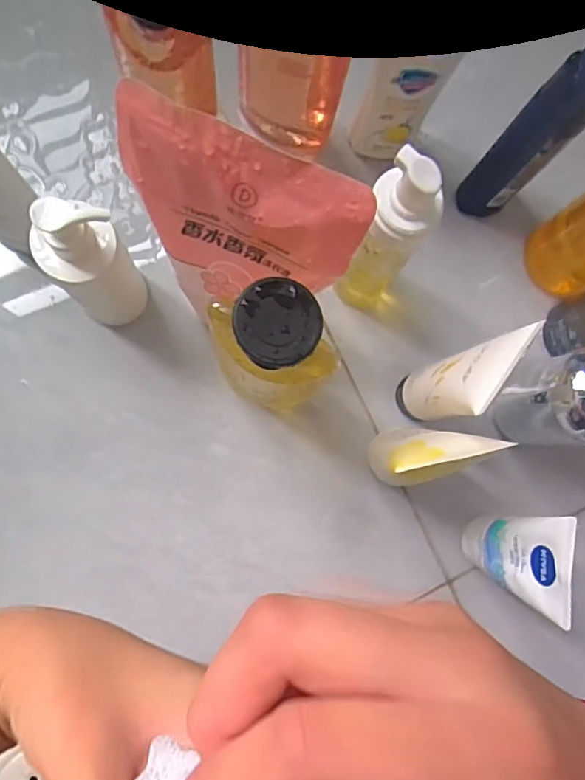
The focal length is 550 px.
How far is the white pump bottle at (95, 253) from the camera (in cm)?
38.3
